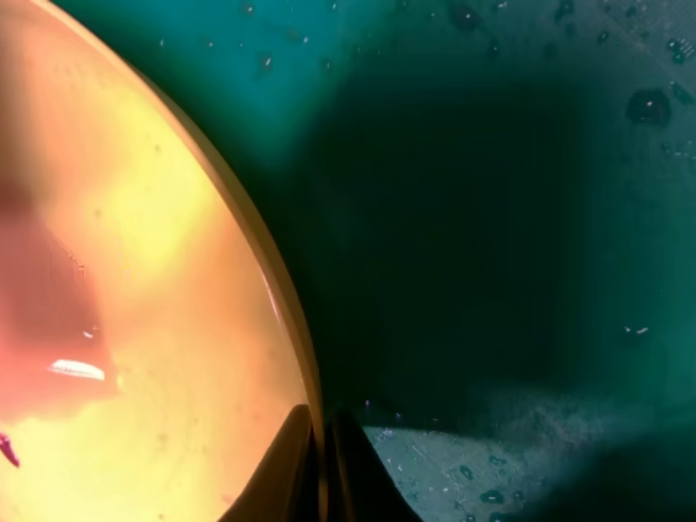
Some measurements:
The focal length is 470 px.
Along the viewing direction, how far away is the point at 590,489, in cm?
~9.1 centimetres.

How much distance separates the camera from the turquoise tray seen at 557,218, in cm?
~8.0 centimetres.

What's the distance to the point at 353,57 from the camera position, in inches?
~3.2 inches.

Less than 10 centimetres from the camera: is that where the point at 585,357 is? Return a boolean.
True

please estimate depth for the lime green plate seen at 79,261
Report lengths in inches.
~4.4 inches.

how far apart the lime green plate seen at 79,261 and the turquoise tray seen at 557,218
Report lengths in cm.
~10.6 centimetres.

